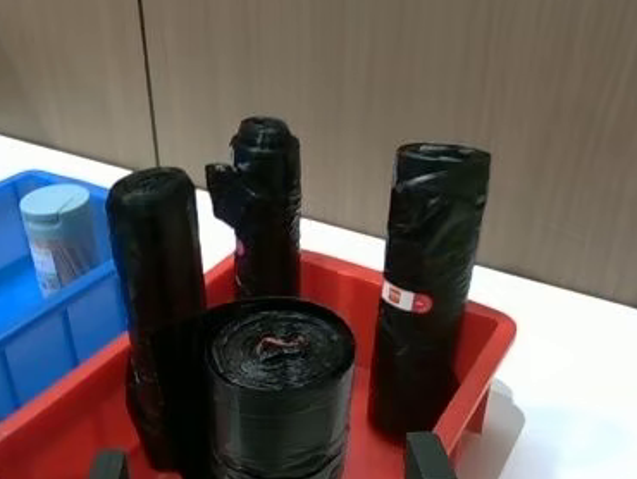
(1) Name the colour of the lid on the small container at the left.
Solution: The lid is light blue.
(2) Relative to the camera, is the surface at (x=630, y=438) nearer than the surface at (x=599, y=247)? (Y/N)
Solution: Y
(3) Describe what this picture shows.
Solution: Four rolls of black plastic bags stand upright in a red tray on a white surface, with a blue bin holding a small lidded container to the left and a wood-grain panel behind.
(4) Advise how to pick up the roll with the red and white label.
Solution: Grip it gently around its sides and lift it straight up, taking care not to tear the thin plastic.
